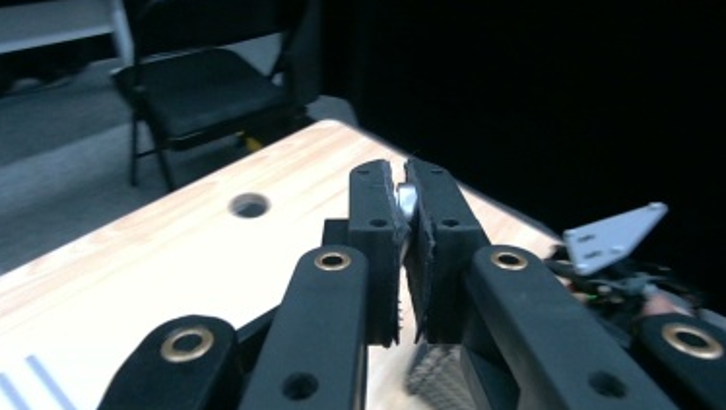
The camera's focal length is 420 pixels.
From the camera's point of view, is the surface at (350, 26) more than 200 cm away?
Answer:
Nope
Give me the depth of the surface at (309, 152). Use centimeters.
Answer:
65.8 cm
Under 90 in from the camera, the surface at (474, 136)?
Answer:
Yep
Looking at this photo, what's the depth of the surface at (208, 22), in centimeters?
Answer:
100.4 cm
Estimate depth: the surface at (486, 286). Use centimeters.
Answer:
7.2 cm
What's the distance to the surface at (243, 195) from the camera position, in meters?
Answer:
0.567 m
